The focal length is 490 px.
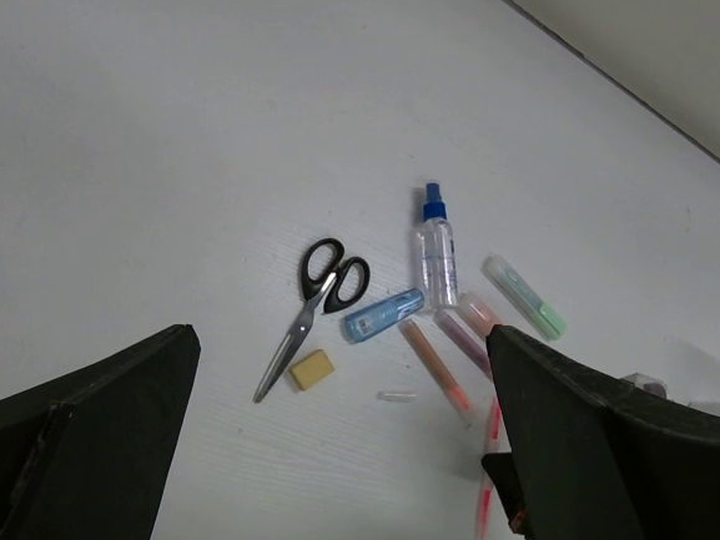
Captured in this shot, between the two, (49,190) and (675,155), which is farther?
(675,155)

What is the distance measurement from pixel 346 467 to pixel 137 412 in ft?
1.102

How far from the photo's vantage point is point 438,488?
1.463 ft

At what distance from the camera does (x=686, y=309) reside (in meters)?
0.645

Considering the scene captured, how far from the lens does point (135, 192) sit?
0.386 m

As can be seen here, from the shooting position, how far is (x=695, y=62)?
0.629 metres

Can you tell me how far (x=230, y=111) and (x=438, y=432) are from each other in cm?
34.9

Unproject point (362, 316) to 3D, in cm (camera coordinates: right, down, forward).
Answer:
(0.2, 4.1, 43.4)

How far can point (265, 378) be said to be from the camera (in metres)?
0.400

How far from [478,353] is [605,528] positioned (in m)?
0.412

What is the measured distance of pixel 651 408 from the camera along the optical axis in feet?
0.266

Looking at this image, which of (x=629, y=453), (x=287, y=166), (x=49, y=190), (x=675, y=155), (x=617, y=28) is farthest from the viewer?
(x=675, y=155)

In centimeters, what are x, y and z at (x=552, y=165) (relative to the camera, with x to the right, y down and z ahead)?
(23.1, -12.6, 58.7)

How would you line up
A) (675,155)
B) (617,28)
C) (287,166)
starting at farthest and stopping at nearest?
(675,155), (617,28), (287,166)

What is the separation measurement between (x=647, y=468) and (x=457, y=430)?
0.421 m

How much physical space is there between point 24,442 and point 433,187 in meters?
0.444

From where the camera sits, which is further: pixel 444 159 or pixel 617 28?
pixel 617 28

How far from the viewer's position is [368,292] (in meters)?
0.454

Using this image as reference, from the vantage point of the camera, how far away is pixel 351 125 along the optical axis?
1.574 feet

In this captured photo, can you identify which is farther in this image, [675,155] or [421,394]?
[675,155]

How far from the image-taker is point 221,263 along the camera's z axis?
0.403 meters

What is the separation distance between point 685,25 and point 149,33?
23.80 inches

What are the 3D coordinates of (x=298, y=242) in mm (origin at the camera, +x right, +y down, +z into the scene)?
(-54, -24, 434)
